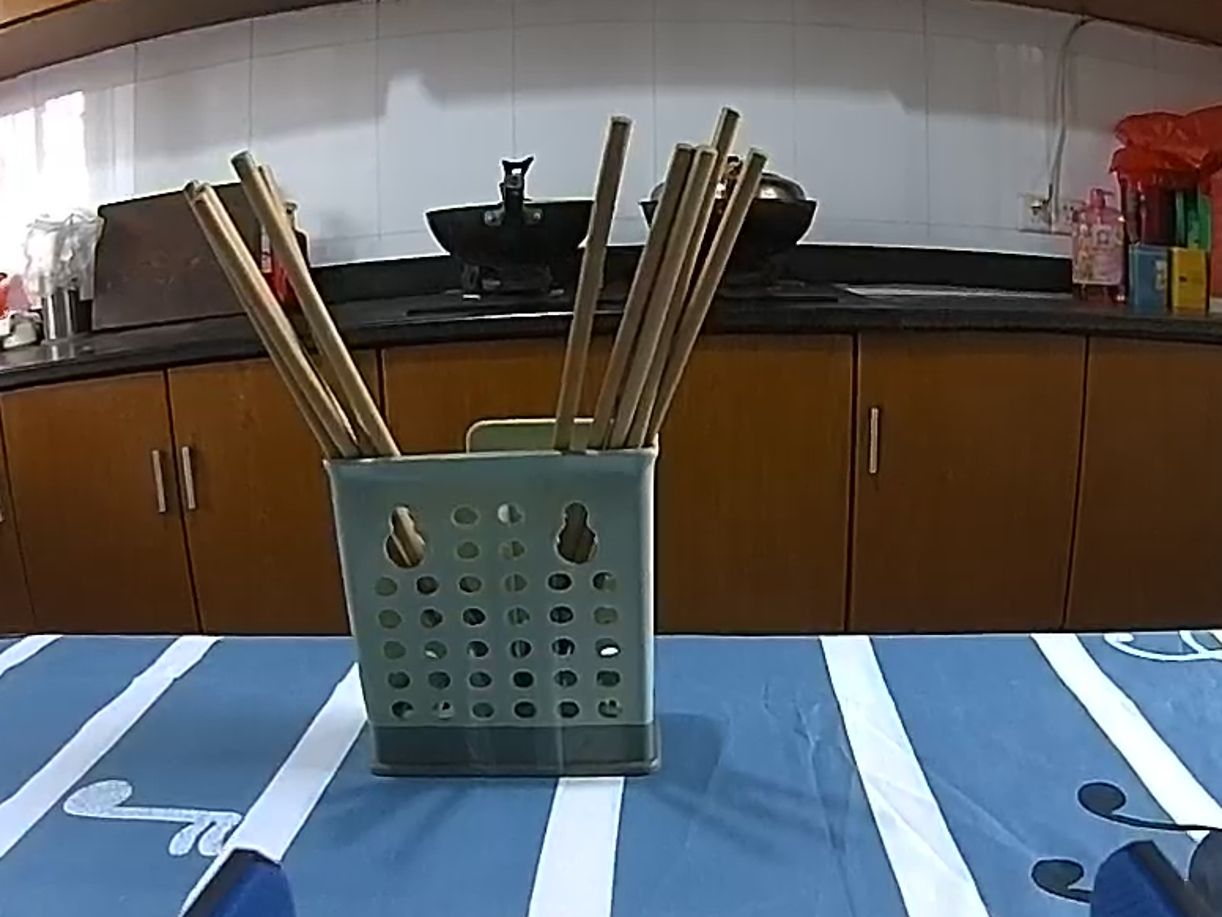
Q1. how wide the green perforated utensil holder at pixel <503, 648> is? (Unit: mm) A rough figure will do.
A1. Around 129 mm, I'd say.

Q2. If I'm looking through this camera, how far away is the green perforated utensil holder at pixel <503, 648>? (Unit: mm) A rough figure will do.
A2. Approximately 401 mm.

